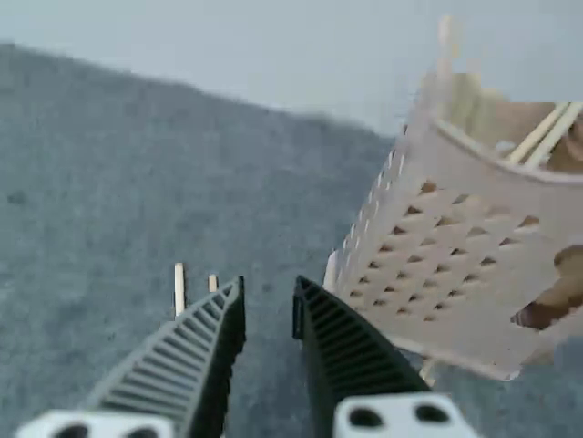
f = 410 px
Operator: Quick one: depth of the surface at 226,36? Tell me briefly.
Robot: Somewhere near 0.38 metres.
Operator: Depth to the basket at 455,256, please. Tell me briefly.
Robot: That's 0.21 metres.
Operator: What distance is the surface at 431,242 from the camera at? Tell me briefly.
Robot: Its depth is about 0.20 metres.
Operator: Distance from camera: which is greater, the surface at 491,240 or the surface at 277,298? Tell me briefly.
Robot: That would be the surface at 277,298.
Operator: Could you work out the distance between the surface at 277,298 and the basket at 455,256? Tell me briefly.
Robot: Just about 0.13 metres.
Operator: I wonder if the surface at 256,77 is further away from the camera than the surface at 410,243.
Robot: Yes
Operator: In this picture, how far from the camera is the surface at 388,15? Tell me briefly.
Robot: Roughly 0.36 metres.
Operator: Estimate the true distance between the surface at 491,240 and the surface at 388,15. Tell me briefly.
Robot: I'd say 0.25 metres.
